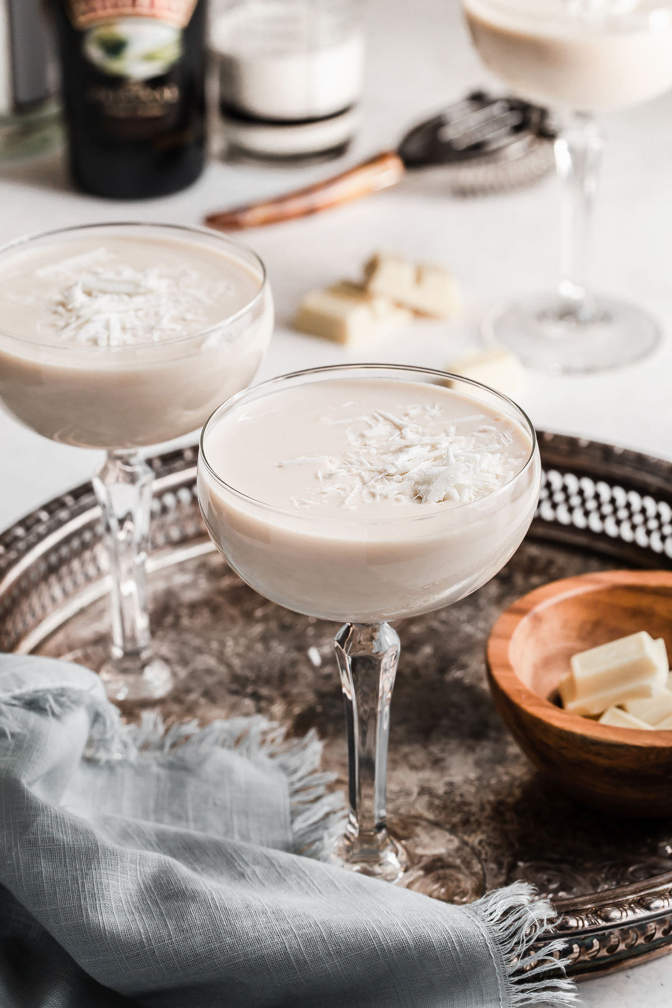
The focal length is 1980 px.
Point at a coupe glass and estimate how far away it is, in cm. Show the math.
Position in the image: (367, 602)
Endpoints: (346, 368), (407, 884)
Apparent size = √((407 − 346)² + (884 − 368)²) = 520 px
Physical size ≈ 12.8 cm
Distance from the camera = focal length × physical size / apparent size = 1980 × 12.8 / 520 = 48.7 cm
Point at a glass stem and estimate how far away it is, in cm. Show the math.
Position in the image: (368, 744)
Endpoints: (365, 625), (372, 873)
Apparent size = √((372 − 365)² + (873 − 625)²) = 248 px
Physical size ≈ 6.6 cm
Distance from the camera = focal length × physical size / apparent size = 1980 × 6.6 / 248 = 52.7 cm
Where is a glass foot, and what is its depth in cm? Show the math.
Position in the image: (572, 335)
Endpoints: (484, 329), (659, 339)
Apparent size = √((659 − 484)² + (339 − 329)²) = 175 px
Physical size ≈ 7.8 cm
Distance from the camera = focal length × physical size / apparent size = 1980 × 7.8 / 175 = 88.3 cm
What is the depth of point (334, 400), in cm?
52.0
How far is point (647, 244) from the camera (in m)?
0.969
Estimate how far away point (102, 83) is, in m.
0.910
